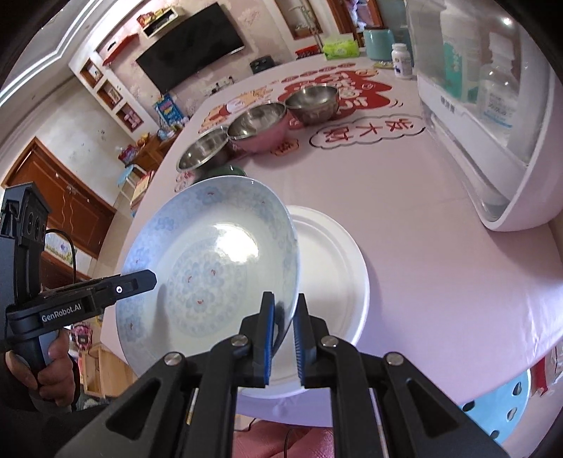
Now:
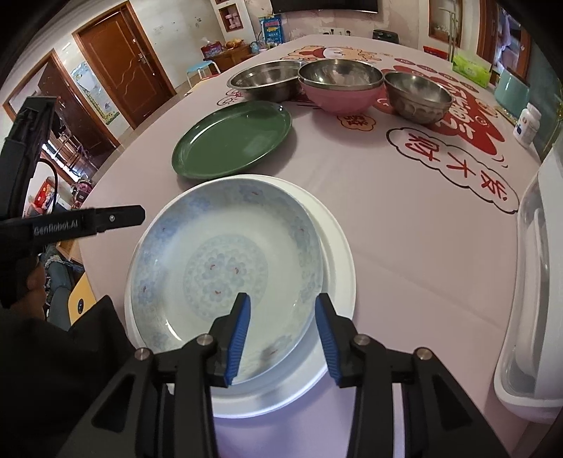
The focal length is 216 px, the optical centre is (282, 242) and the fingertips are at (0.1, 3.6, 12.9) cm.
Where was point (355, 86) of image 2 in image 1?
[271, 124]
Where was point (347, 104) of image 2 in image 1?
[273, 139]
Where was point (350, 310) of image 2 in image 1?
[361, 258]
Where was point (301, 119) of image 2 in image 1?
[248, 168]
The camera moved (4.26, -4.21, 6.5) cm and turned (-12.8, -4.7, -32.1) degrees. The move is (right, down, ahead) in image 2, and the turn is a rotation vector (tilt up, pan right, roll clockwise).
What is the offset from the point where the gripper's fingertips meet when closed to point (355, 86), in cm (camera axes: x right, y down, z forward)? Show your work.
Match in image 1: (271, 124)
Lens distortion: too large to triangulate
Depth ≈ 19.7 cm
Right of the camera ≈ 8.7 cm
Down from the camera ≈ -18.6 cm
From the fingertips = (right, down, depth) − fingertips = (8.7, -18.6, 19.7) − (0.1, 3.6, 12.9) = (8.6, -22.2, 6.8) cm
Between the fingers? no
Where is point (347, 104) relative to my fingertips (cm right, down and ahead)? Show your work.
Match in image 1: (273, 139)
Lens distortion: too large to triangulate
Depth ≈ 22.6 cm
Right of the camera ≈ 8.3 cm
Down from the camera ≈ -17.7 cm
From the fingertips = (right, down, depth) − fingertips = (8.3, -17.7, 22.6) − (0.1, 3.6, 12.9) = (8.2, -21.3, 9.7) cm
Between the fingers? no
